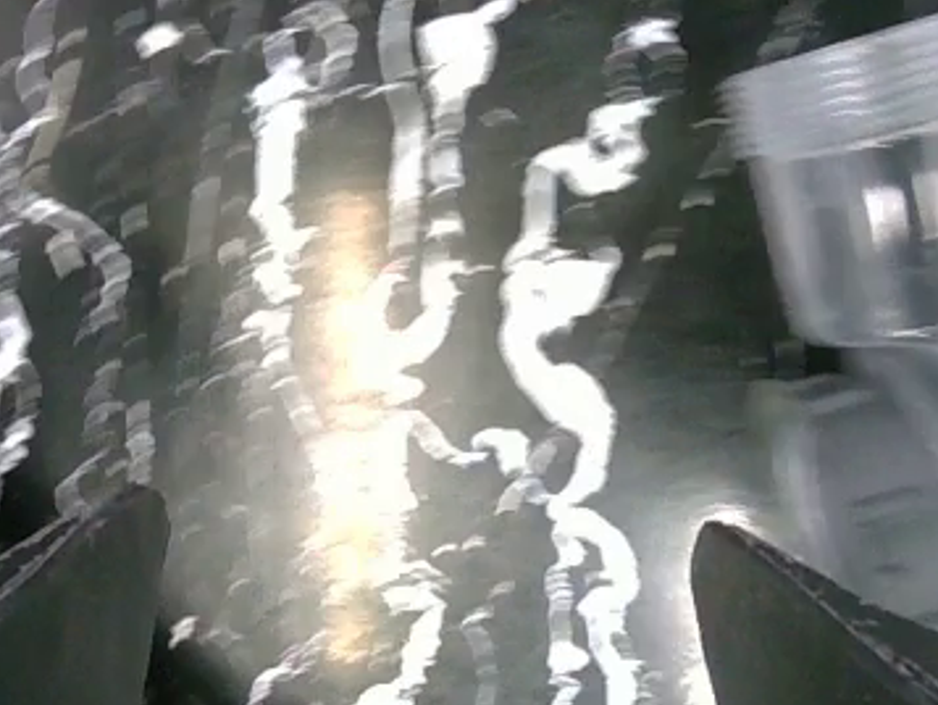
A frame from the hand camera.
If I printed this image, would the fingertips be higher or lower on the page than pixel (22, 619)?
Higher
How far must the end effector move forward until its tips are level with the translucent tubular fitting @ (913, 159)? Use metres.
0.066 metres
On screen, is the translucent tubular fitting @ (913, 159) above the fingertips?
Yes
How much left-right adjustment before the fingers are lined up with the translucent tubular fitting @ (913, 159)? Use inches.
Right: 3.4 inches
